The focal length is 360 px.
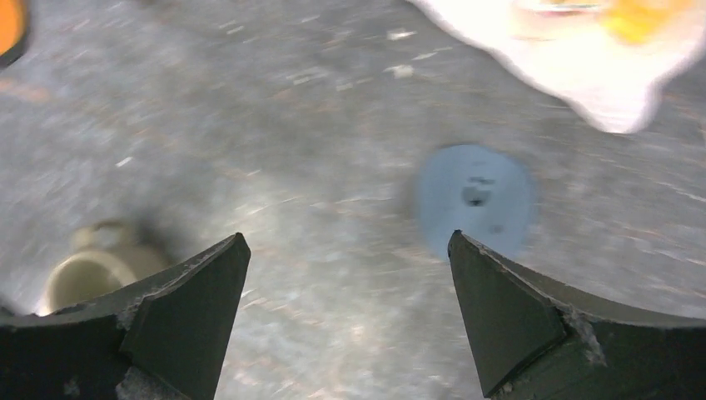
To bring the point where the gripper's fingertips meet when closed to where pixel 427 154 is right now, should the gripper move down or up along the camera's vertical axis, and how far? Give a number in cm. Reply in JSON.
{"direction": "up", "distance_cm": 4.9}

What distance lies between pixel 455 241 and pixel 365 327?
15.4 centimetres

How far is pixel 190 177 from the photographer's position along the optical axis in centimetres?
27.3

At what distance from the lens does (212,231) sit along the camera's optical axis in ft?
0.903

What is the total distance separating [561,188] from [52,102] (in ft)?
1.269

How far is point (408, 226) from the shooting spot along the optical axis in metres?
0.259

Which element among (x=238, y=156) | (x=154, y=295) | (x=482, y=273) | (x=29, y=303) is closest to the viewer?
(x=154, y=295)

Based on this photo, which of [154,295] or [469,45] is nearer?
[154,295]

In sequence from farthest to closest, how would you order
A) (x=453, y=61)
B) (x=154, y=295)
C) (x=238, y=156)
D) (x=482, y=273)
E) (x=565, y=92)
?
(x=238, y=156) > (x=453, y=61) > (x=565, y=92) > (x=482, y=273) > (x=154, y=295)

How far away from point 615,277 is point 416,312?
0.139 m

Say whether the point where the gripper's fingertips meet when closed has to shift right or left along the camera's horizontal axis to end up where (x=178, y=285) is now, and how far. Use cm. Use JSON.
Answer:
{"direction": "left", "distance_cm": 4.2}

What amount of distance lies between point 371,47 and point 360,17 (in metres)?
0.022

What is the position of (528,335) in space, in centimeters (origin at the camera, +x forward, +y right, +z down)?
(8.4, 4.1, 3.1)

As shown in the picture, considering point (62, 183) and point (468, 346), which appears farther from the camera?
point (62, 183)

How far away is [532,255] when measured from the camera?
0.824 ft

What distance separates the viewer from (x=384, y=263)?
0.863ft

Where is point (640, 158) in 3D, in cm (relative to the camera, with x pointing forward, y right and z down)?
(23.8, 19.3, -2.8)

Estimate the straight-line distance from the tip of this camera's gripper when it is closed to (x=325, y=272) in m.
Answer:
0.126

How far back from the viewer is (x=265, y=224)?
0.270 metres

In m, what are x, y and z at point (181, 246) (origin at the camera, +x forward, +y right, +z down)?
(0.279, -0.133, 0.035)

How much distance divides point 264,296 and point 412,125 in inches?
6.63

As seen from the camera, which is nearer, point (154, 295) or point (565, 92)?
point (154, 295)

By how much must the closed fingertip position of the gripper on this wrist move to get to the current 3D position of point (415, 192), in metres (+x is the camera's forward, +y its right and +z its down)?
(0.106, 0.047, -0.023)

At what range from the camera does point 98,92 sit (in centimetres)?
27.5

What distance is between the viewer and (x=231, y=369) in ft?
0.932

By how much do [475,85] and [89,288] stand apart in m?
0.310

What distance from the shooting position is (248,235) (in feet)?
0.894
